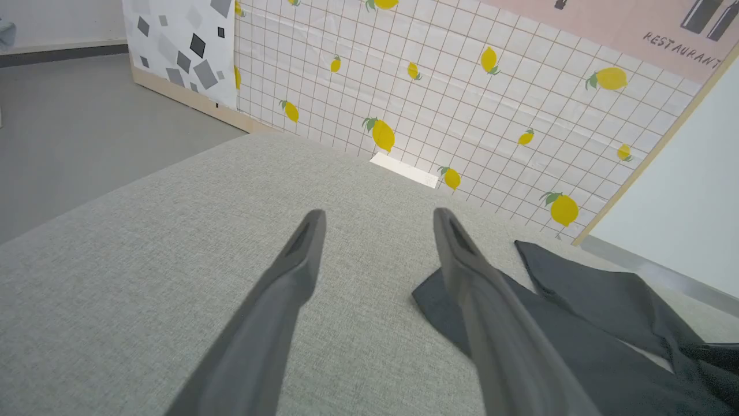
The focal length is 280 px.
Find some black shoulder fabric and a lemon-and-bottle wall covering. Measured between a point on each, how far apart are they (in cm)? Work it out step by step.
Black shoulder fabric: pixel (609, 298), depth ~ 28.8 cm
Lemon-and-bottle wall covering: pixel (522, 94), depth ~ 73.0 cm
Difference in the image plane ~ 40.5 cm
Depth difference = 73.0 - 28.8 = 44.2 cm
Straight-line distance = sqrt(difference in the image plane**2 + depth difference**2) = sqrt(40.5**2 + 44.2**2) = 59.9 cm
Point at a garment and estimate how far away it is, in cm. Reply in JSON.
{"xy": [630, 386], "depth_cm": 20.4}
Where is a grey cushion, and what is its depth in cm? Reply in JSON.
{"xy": [129, 276], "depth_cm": 19.2}
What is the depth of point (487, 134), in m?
0.81
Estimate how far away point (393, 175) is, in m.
0.41
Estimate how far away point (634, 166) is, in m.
0.72
